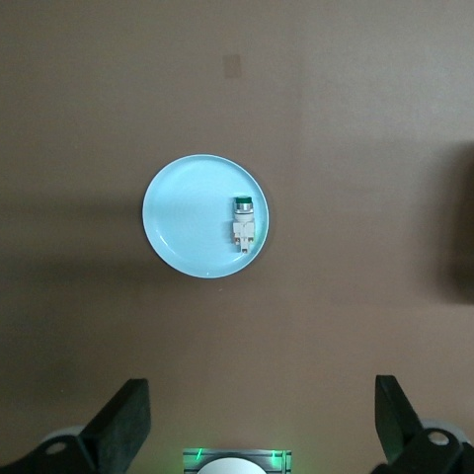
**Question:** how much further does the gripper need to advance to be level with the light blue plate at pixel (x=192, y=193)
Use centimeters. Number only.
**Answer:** 41.3

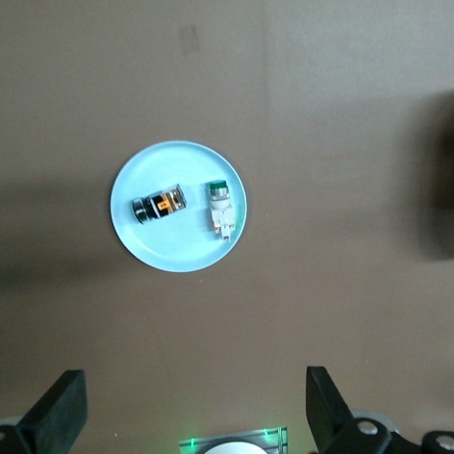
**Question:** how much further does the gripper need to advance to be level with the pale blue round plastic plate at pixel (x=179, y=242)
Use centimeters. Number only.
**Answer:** 38.2

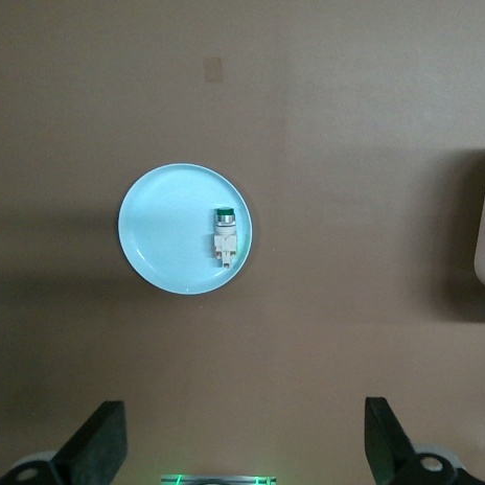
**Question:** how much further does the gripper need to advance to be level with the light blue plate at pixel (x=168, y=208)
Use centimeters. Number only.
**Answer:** 41.3

